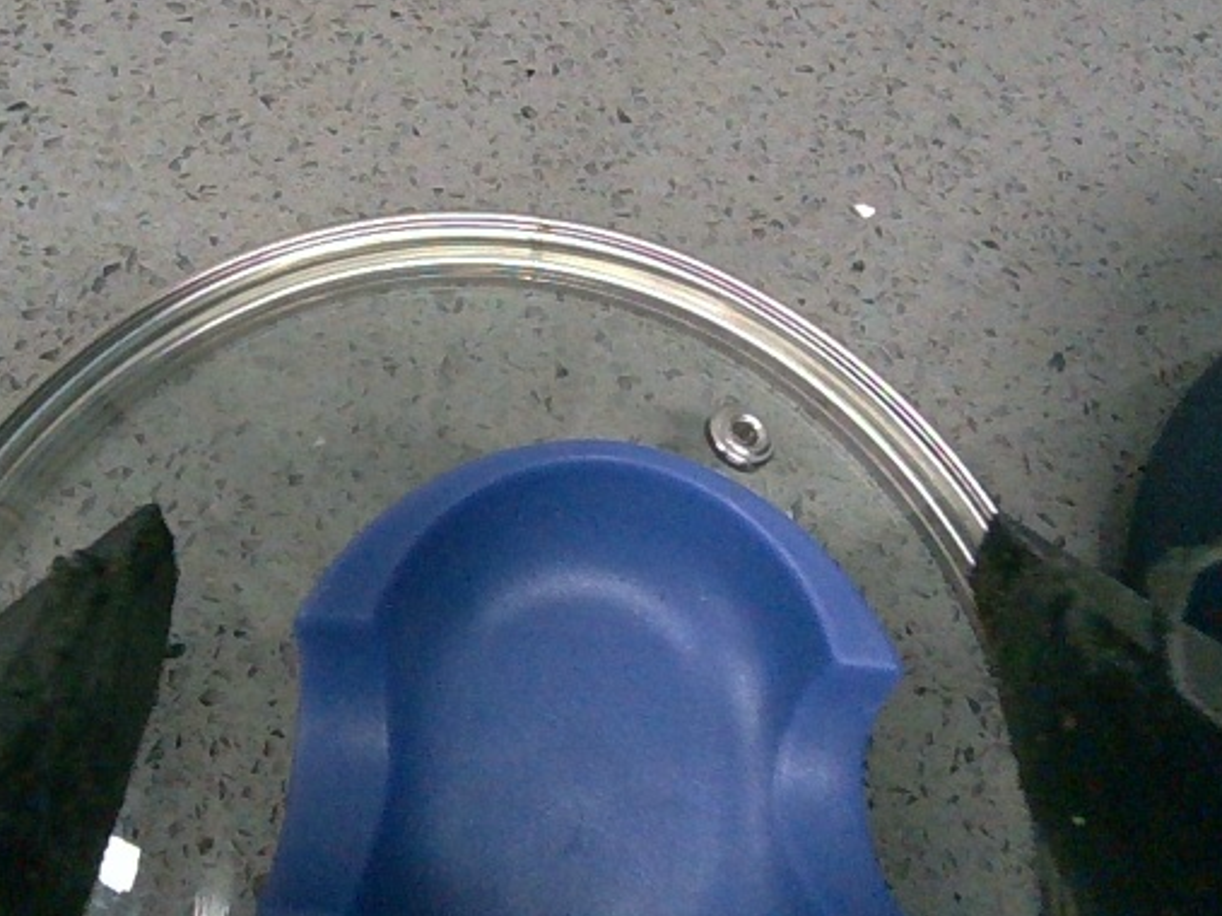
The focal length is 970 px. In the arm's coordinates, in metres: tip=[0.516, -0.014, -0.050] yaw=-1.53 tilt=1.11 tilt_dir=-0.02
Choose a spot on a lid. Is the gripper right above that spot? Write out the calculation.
Lid: pixel (338, 367)
Spot straight below the gripper: (574, 546)
Error right in the picture ~ -0.027 m
Error up in the picture ~ 0.040 m
Picture right, in the arm's axes = (cos(yaw), sin(yaw)) = (cos(-1.53), sin(-1.53)) = (0.041, -0.999)
Picture up, in the arm's axes = (-sin(yaw), cos(yaw)) = (0.999, 0.041)
Move = error right * picture right + error up * picture up = -0.027 * (0.041, -0.999) + 0.040 * (0.999, 0.041) = (0.039, 0.029) m
New position = tip + move = (0.516, -0.014) + (0.039, 0.029) = (0.555, 0.015) m
Length of the move = sqrt(0.039**2 + 0.029**2) = 0.049 m
Lined up (within 0.02 m)? 0.049 >= 0.02, so no
